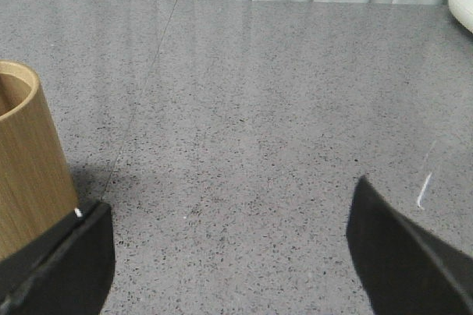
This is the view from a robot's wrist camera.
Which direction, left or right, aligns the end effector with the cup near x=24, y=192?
left
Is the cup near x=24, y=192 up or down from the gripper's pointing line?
down
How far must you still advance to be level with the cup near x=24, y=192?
4.9 in
